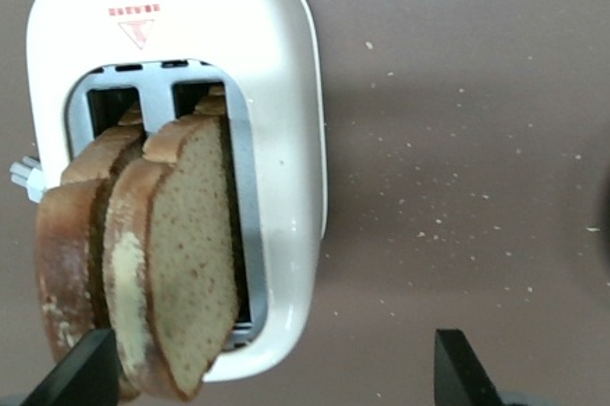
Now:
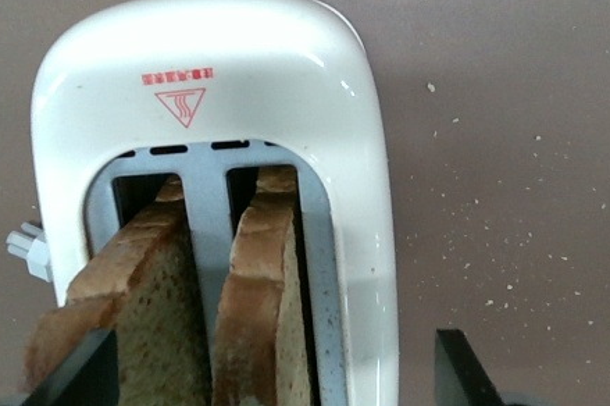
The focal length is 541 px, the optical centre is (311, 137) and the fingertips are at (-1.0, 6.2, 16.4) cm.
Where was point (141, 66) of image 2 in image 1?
[107, 2]
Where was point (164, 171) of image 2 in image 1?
[126, 86]
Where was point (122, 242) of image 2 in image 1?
[97, 147]
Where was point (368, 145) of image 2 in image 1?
[282, 64]
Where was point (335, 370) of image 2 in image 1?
[256, 248]
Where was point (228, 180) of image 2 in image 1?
[174, 92]
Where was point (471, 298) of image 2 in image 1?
[405, 230]
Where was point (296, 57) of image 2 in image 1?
out of view
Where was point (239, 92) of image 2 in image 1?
[179, 22]
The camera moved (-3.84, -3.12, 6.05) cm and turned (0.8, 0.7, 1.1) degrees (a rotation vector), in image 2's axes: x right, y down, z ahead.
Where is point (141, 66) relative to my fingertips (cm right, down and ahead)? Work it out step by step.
Same point in image 1: (107, 2)
Lens distortion: small
Corrected for the turn = (107, 2) rotated by (-0.8, -0.7, -1.1) degrees = (98, 13)
Shift in y = 13 - 66 = -53 px
Pixels from centre = 13 - 137 = -124 px
Depth = (focal length * move down - pixels from centre * move ahead) / shift = (541 * (-3.12) - (-124) * 6.05) / (-53) = (-1687.92 - (-750.2)) / (-53) = -937.72 / (-53) = 17.7 cm
Right of the camera = (x - centre x) * depth / focal length = (141 - 311) * 17.7 / 541 = -5.6 cm
Down from the camera = (y - centre y) * depth / focal length = (66 - 137) * 17.7 / 541 = -2.3 cm
Offset = (right, down, depth) - fingertips = (-5.6, -2.3, 17.7) - (-1.0, 6.2, 16.4) = (-4.6, -8.5, 1.3) cm
Would the fingertips close on that exact spot? no
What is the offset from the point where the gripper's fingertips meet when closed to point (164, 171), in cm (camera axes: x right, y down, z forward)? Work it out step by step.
Same point in image 1: (126, 86)
Lens distortion: small
Corrected for the turn = (126, 86) rotated by (-0.8, -0.7, -1.1) degrees = (118, 97)
Shift in y = 97 - 171 = -74 px
Pixels from centre = 97 - 137 = -40 px
Depth = (focal length * move down - pixels from centre * move ahead) / shift = (541 * (-3.12) - (-40) * 6.05) / (-74) = (-1687.92 - (-242)) / (-74) = -1445.92 / (-74) = 19.5 cm
Right of the camera = (x - centre x) * depth / focal length = (164 - 311) * 19.5 / 541 = -5.3 cm
Down from the camera = (y - centre y) * depth / focal length = (171 - 137) * 19.5 / 541 = 1.2 cm
Offset = (right, down, depth) - fingertips = (-5.3, 1.2, 19.5) - (-1.0, 6.2, 16.4) = (-4.3, -5.0, 3.1) cm
Would the fingertips close on that exact spot? no
